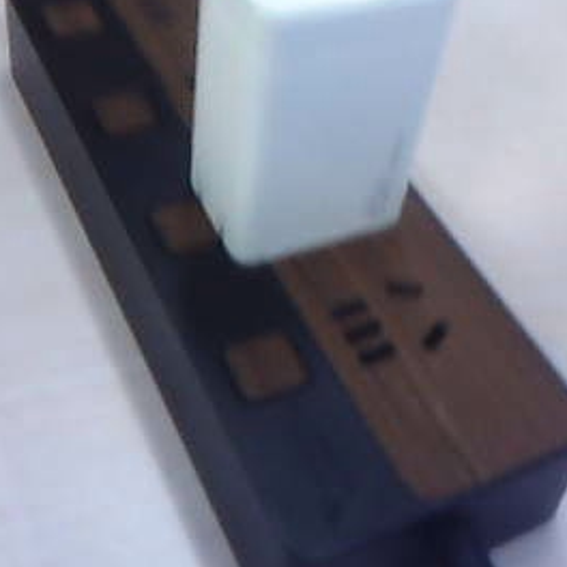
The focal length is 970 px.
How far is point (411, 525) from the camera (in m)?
0.178
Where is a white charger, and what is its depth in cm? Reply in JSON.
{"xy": [325, 24], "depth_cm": 17.6}
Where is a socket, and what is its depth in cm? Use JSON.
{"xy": [359, 394], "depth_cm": 19.5}
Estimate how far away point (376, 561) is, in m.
0.181
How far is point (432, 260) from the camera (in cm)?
22.2
